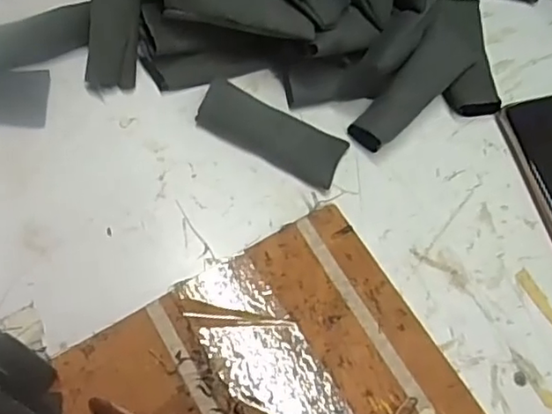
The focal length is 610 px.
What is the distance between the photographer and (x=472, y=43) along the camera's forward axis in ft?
1.508

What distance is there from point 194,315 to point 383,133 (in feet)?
0.578

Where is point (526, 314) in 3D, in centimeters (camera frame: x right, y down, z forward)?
(15.7, 6.7, 39.7)

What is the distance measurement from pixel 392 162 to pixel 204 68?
0.150 meters

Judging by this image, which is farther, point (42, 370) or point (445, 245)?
point (445, 245)

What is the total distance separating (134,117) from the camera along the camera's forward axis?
1.426ft

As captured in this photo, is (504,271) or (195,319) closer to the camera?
(195,319)

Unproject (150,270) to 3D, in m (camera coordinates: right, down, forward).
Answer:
(-0.081, 0.041, 0.389)

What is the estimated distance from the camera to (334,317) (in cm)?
37.5

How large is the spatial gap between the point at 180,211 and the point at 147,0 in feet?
0.492

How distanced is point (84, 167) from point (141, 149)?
0.137 ft

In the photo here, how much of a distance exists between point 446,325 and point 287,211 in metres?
0.123

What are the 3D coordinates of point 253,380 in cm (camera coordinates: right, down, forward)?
(-1.3, 10.0, 35.6)

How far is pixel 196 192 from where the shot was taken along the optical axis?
0.415 meters

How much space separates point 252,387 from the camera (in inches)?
13.95

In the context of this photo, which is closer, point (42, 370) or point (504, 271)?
point (42, 370)

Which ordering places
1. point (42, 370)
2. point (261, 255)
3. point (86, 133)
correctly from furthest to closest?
point (86, 133)
point (261, 255)
point (42, 370)

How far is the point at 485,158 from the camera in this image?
44.1 centimetres

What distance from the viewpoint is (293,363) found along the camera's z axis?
360 millimetres

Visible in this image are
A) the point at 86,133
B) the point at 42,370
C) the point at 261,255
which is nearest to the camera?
the point at 42,370

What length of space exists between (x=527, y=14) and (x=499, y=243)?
202 mm

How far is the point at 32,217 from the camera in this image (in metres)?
0.401

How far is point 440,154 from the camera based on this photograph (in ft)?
1.441
